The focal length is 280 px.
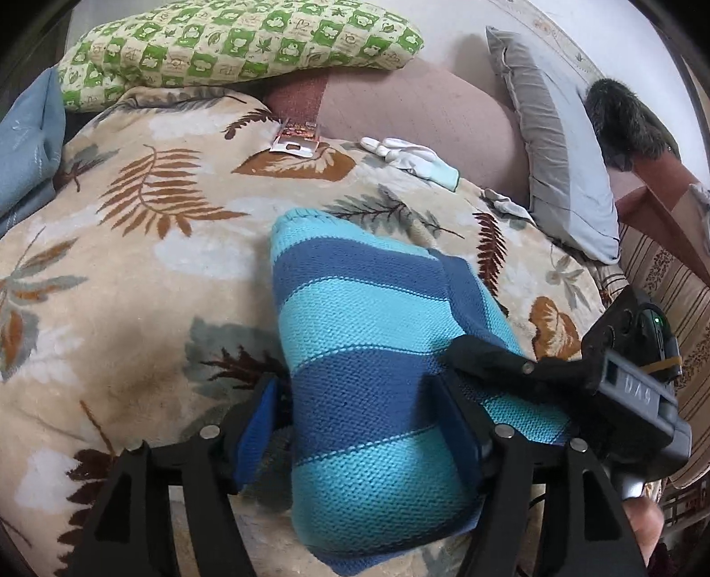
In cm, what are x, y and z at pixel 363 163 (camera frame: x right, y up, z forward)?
(1.2, 18.1, 37.2)

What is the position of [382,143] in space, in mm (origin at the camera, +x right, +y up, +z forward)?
(44, 236, 403)

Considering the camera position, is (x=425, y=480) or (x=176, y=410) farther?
(x=176, y=410)

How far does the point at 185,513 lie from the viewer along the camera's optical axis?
0.08m

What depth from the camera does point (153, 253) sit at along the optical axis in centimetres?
16.2

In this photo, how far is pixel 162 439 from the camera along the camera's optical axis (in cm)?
9.9

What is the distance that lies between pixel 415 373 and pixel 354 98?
0.44 metres

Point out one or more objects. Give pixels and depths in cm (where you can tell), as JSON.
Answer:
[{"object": "blue cloth", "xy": [27, 145]}, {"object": "green cuff", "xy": [445, 175], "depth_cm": 42.6}, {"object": "leaf-patterned blanket", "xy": [130, 276], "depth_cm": 14.4}, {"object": "green checked pillow", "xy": [238, 37]}, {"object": "grey pillow", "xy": [562, 154], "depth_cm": 36.2}, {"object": "striped knit garment", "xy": [369, 356], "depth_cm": 9.8}]

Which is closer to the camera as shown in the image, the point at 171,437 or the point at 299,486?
the point at 299,486

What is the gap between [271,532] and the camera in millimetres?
89

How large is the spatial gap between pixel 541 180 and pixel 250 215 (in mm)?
505

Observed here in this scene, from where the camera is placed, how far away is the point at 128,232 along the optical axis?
163mm

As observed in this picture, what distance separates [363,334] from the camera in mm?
105

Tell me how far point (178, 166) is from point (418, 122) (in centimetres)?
38.1

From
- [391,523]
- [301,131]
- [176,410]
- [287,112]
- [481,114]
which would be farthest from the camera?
[481,114]

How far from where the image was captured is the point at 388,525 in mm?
58

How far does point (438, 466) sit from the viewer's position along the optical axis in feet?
0.24

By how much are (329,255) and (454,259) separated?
10.1 centimetres
